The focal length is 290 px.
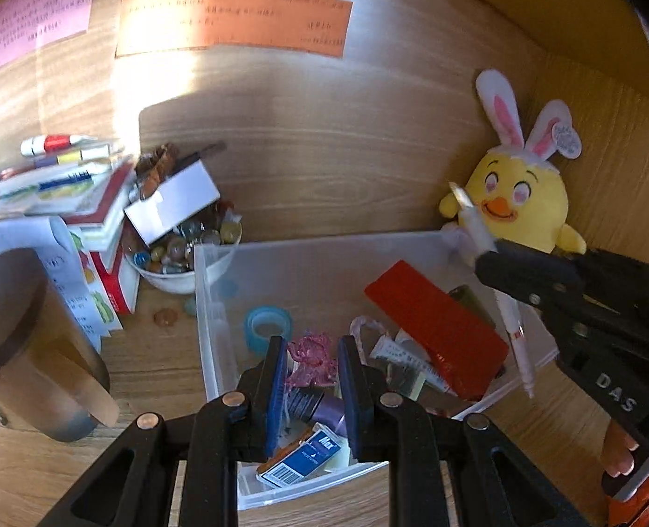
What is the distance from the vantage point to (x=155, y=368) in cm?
18.4

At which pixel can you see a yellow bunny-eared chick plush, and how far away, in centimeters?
(519, 201), 26.7 centimeters

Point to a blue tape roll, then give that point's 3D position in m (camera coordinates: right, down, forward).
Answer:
(268, 327), at (-0.043, 0.050, 0.215)

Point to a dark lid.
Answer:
[11, 331]

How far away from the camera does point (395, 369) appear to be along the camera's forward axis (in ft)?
0.642

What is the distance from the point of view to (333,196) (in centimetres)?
32.7

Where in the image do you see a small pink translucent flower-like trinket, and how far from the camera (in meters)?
(313, 360), 0.121 meters

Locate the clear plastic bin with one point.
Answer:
(221, 326)

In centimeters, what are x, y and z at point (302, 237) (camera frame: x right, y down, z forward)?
(-2.6, -3.2, 34.5)

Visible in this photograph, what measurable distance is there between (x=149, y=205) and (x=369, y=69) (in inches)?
9.42

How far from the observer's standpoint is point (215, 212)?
24.2cm

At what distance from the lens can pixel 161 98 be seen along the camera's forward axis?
192mm

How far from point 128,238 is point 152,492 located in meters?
0.211

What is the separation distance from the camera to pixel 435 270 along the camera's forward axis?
29.3 centimetres

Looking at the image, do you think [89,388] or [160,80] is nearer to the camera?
[89,388]

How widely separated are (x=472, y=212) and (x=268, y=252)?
0.139 m

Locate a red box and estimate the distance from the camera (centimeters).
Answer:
[438, 326], 19.9 centimeters

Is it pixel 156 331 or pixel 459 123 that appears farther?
pixel 459 123

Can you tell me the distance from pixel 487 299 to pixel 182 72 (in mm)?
351

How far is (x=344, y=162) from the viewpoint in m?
0.303

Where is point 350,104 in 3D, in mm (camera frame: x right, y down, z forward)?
(28, -163, 260)

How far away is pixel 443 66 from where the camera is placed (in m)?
0.252

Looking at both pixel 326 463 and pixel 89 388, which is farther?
pixel 326 463
